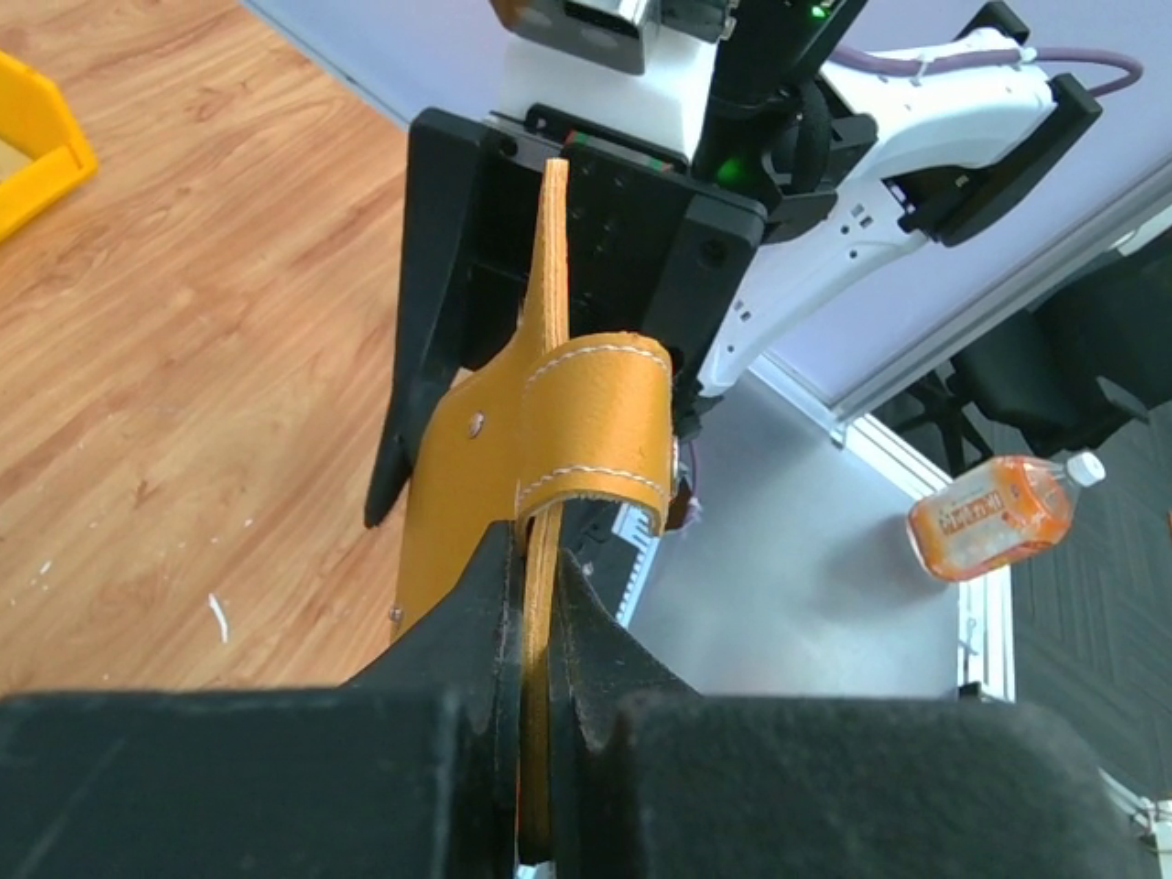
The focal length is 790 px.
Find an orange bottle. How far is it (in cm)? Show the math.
Location: (993, 520)
Edge pixels: (991, 461), (1027, 555)
Apparent size = sqrt((1027 - 991)^2 + (555 - 461)^2) = 101 px
Actual size ≈ 10.5 cm
Distance from the camera = focal length * actual size / apparent size = 790 * 10.5 / 101 = 82.1 cm
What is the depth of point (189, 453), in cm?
56.3
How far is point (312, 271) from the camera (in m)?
0.700
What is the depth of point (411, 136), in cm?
21.9
